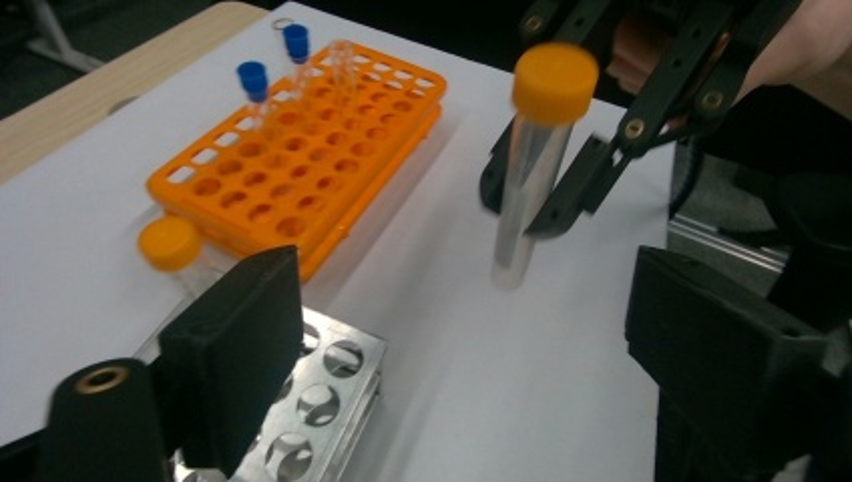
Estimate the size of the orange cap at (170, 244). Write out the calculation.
Real size: about 2.2 cm
Opposite edges: (158, 219), (182, 268)
Apparent size = sqrt((182 - 158)^2 + (268 - 219)^2) = 55 px
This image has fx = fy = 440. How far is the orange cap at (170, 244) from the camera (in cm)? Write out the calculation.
Depth = focal length * real size / apparent size = 440 * 2.2 / 55 = 17.6 cm
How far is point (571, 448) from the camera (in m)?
0.26
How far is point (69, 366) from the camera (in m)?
0.26
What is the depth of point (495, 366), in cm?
28.9
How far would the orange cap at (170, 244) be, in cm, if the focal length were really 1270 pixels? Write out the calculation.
Depth = focal length * real size / apparent size = 1270 * 2.2 / 55 = 50.8 cm
